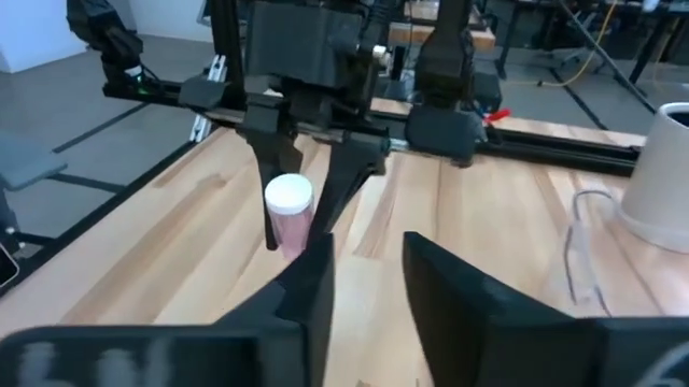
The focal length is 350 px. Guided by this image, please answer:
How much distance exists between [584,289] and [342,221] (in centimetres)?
25.9

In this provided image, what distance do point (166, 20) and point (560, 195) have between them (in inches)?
179.02

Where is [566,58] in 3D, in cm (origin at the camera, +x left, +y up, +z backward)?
(-253.0, 148.6, -390.2)

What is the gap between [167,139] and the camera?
239.2cm

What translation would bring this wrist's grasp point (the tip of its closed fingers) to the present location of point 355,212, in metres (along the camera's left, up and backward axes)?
(-0.007, -0.008, -0.324)

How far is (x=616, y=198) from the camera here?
1.594 ft

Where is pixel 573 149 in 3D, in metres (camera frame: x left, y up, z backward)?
(-0.381, 0.067, -0.572)

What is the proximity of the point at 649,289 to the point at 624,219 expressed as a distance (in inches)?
4.36

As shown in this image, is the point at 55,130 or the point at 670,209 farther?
the point at 55,130

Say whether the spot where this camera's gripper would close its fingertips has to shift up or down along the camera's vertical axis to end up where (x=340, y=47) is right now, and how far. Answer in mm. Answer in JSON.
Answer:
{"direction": "up", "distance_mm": 84}

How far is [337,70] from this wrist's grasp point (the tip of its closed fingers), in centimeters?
9.6

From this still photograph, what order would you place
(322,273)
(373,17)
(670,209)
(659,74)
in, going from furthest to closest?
(659,74)
(670,209)
(373,17)
(322,273)

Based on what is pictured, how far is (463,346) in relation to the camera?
0.220 feet

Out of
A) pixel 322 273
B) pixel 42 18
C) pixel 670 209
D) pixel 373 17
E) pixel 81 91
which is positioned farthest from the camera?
pixel 42 18

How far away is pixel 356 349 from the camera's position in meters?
0.28

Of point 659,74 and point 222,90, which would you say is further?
point 659,74

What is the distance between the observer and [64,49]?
361.2 cm

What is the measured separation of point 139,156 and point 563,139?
228.6 centimetres

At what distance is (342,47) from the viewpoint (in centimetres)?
15.9

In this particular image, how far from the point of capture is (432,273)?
0.08 metres

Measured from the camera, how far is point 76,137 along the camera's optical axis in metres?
2.35

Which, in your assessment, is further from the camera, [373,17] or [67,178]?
[67,178]

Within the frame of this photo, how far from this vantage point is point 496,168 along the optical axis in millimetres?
544

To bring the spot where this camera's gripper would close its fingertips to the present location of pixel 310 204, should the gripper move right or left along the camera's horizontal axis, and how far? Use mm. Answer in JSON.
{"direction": "left", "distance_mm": 28}

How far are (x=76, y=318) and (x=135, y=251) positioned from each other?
82 millimetres

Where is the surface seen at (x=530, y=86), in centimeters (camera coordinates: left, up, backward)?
(-190.4, 105.3, -351.7)

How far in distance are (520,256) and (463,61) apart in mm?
286
